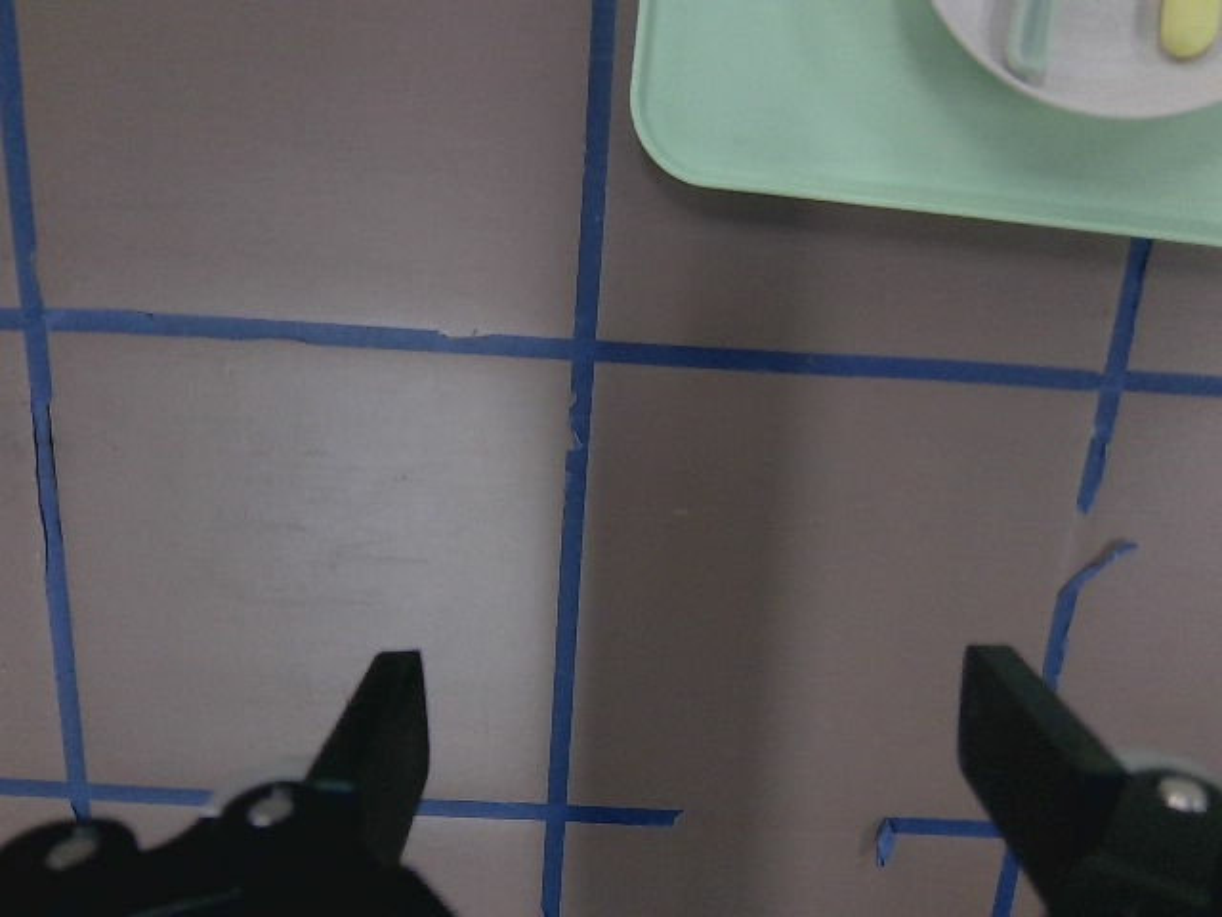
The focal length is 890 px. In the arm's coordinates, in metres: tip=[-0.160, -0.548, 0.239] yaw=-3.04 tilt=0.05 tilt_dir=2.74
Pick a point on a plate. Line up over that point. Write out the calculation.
Plate: pixel (1110, 67)
Going straight down, the gripper lands at: (639, 414)
Error right in the picture: about 0.196 m
Error up in the picture: about 0.142 m
Picture right, in the arm's axes = (cos(yaw), sin(yaw)) = (cos(-3.04), sin(-3.04)) = (-0.995, -0.101)
Picture up, in the arm's axes = (-sin(yaw), cos(yaw)) = (0.101, -0.995)
Move = error right * picture right + error up * picture up = 0.196 * (-0.995, -0.101) + 0.142 * (0.101, -0.995) = (-0.181, -0.161) m
New position = tip + move = (-0.160, -0.548) + (-0.181, -0.161) = (-0.341, -0.709) m
Distance to move = sqrt((-0.181)^2 + (-0.161)^2) = 0.242 m
Lined up to begin with (within 0.02 m)? 0.242 >= 0.02, so no
